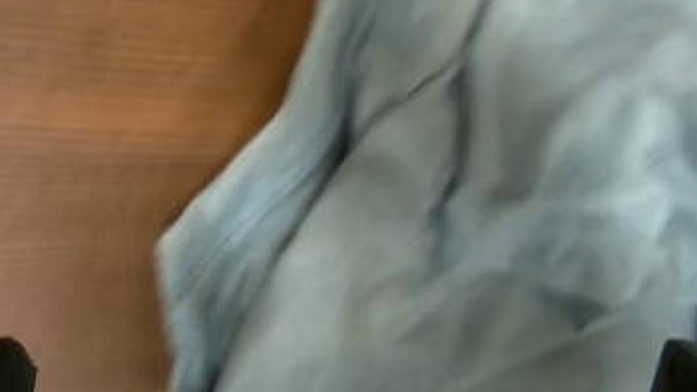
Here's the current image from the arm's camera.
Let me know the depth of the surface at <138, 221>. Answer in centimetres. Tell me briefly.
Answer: That's 16.6 cm.
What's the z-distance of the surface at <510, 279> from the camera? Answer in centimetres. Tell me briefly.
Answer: The camera is 20.2 cm from the surface at <510, 279>.
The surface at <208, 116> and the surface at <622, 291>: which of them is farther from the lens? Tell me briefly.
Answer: That's the surface at <622, 291>.
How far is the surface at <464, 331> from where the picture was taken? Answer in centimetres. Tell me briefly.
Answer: Approximately 20.3 cm.
